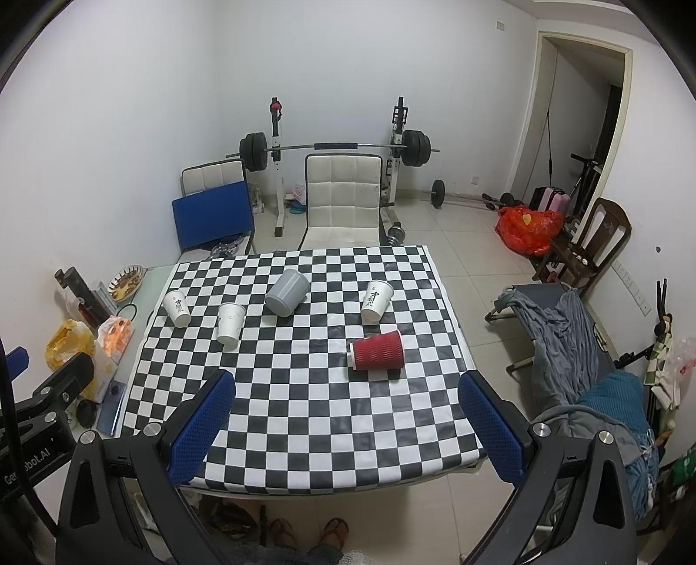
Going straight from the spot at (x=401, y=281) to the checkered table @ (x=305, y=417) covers 48.6 cm.
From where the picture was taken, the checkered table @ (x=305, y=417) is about 52.6 cm away.
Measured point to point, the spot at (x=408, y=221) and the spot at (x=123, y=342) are 236.8 cm apart.
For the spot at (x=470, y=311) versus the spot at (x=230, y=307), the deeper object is the spot at (x=470, y=311).
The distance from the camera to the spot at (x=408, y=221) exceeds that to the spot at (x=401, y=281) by 160.9 cm.
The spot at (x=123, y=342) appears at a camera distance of 58.7 cm.
